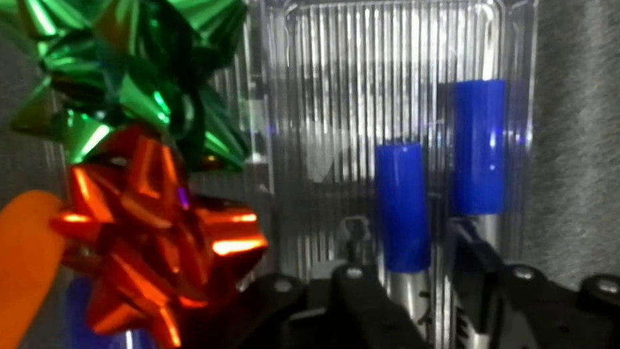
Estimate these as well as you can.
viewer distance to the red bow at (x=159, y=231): 11.4 centimeters
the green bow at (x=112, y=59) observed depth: 10.8 centimeters
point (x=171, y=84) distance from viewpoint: 11.2 centimeters
